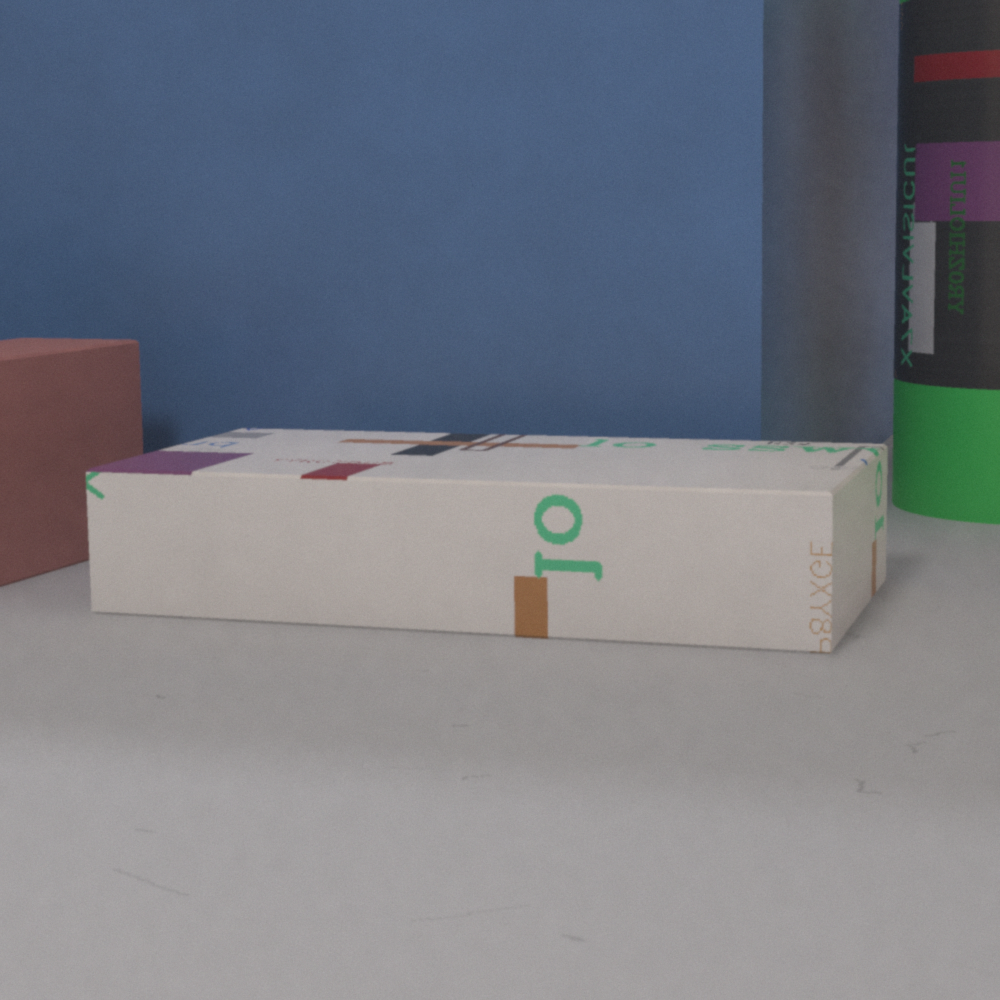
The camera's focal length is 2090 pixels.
What is the distance between pixel (883, 278) and the box near (498, 535), measured point to point? (Unit: meters) Answer in JSON. Answer: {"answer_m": 0.380}
What is the distance between pixel (712, 373) and pixel (184, 59), measured point to point? (Unit: meters) Answer in JSON. Answer: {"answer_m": 0.182}
What is the distance between pixel (128, 829) and pixel (176, 163), measured point to point? (Unit: meters) Answer in JSON. Answer: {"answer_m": 0.327}
What is the distance between pixel (502, 119) and pixel (331, 607), measured point to point? (Unit: meters) Answer in JSON. Answer: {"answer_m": 0.172}
From the camera, how far is the box near (498, 535)? (Unit: meters) Answer in JSON. Answer: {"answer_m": 0.469}
Depth reading at pixel (502, 119)? (Unit: meters) Answer in JSON. Answer: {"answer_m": 0.587}
